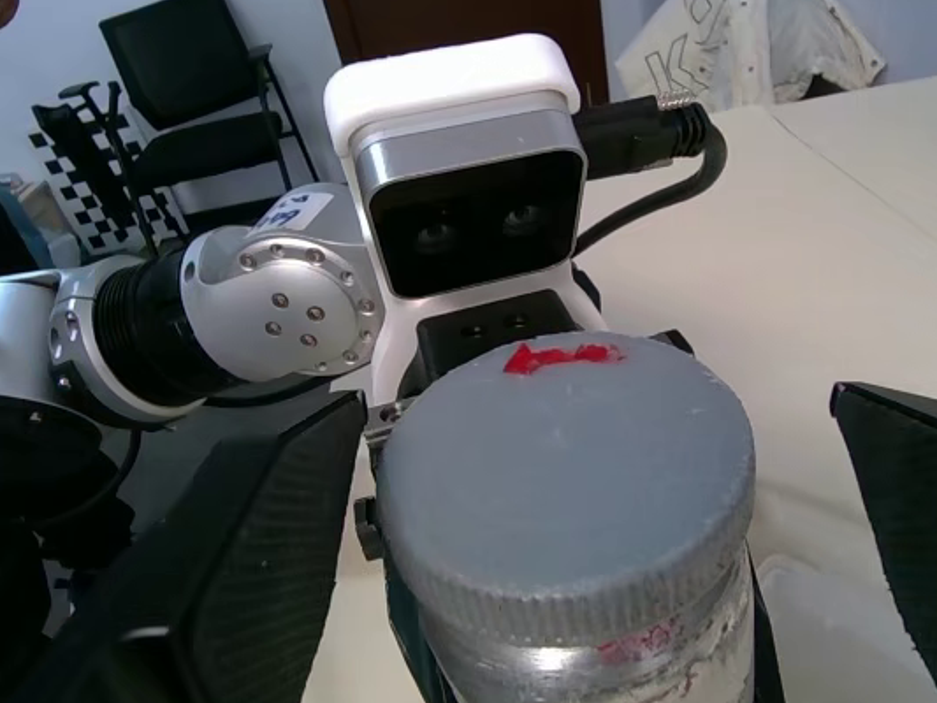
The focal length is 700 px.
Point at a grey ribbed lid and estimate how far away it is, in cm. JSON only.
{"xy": [565, 503], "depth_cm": 8.2}
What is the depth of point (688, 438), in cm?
8.8
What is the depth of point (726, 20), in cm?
133.0
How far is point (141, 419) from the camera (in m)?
0.28
